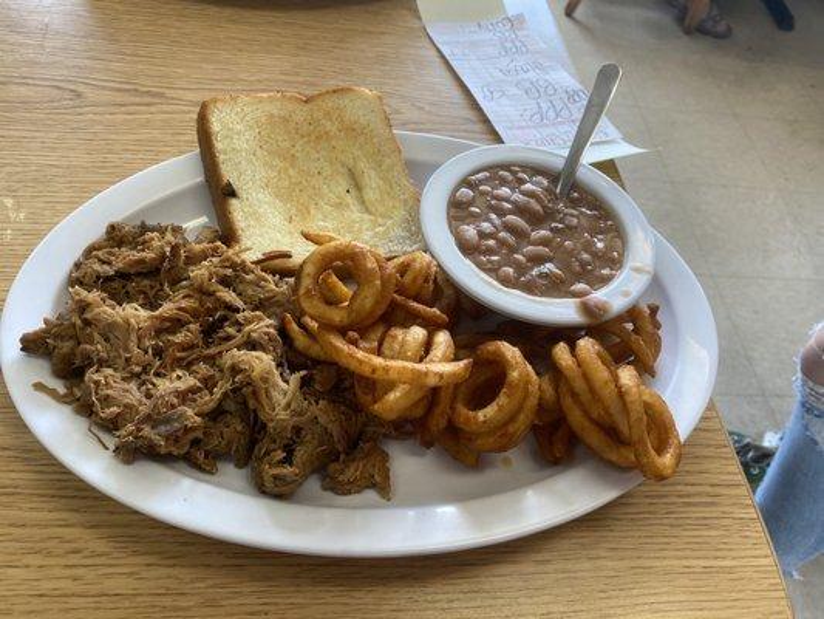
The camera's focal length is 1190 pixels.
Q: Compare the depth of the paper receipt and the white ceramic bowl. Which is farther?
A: the paper receipt
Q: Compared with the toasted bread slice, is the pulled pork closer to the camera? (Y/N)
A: Y
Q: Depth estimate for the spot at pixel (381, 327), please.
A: roughly 0.504 m
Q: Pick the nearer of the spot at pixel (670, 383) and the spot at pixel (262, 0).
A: the spot at pixel (670, 383)
